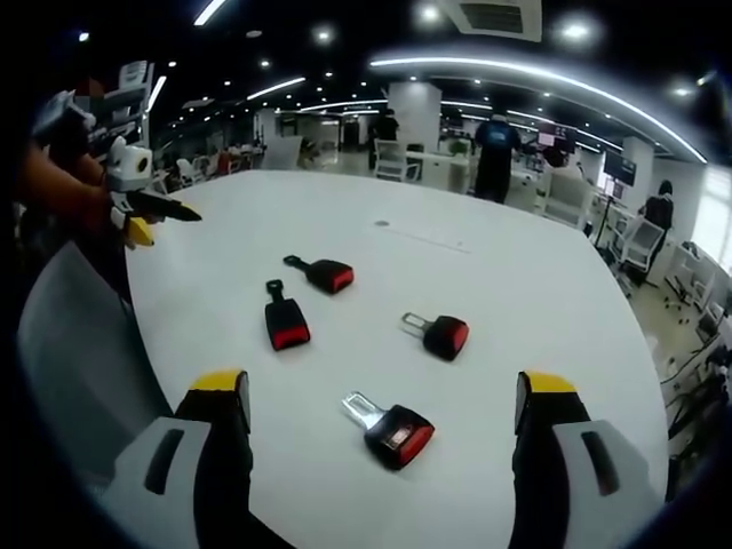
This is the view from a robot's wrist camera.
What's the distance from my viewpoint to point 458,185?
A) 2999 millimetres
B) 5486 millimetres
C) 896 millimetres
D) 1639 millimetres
A
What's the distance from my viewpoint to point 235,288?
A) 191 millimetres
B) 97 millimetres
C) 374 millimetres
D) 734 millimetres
C
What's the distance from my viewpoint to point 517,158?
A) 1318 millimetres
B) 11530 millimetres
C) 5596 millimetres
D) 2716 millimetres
D
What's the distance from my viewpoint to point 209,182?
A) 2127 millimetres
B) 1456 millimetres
B
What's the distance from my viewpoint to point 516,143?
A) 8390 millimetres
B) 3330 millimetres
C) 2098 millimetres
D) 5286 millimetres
C
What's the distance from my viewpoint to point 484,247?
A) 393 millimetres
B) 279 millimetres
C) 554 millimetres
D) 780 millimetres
C
